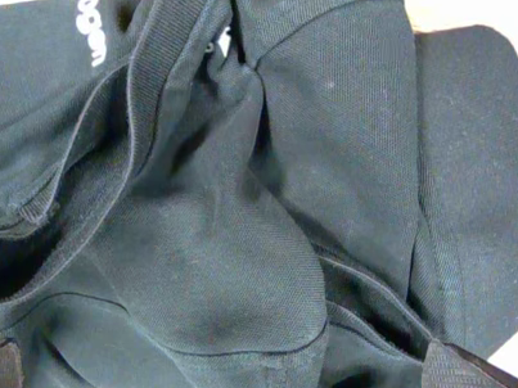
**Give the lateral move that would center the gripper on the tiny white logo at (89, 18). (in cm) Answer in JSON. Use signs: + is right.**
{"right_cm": -6.4}

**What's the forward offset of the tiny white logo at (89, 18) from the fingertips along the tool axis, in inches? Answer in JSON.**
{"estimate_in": 5.0}

